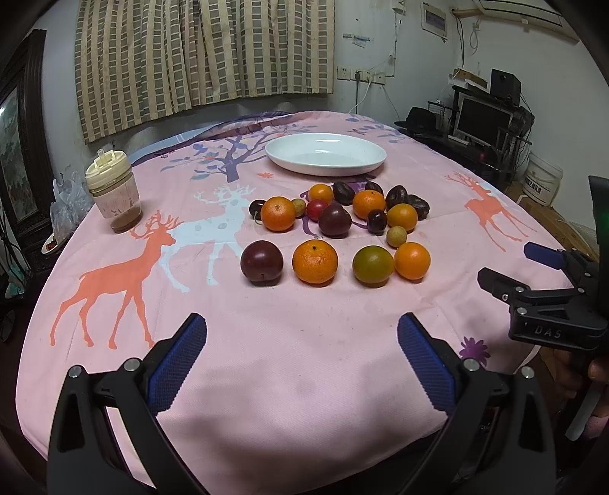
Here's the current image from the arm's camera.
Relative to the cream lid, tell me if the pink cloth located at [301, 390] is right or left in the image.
Right.
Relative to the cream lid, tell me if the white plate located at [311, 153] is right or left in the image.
Right.
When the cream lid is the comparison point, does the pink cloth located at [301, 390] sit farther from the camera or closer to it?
Closer.
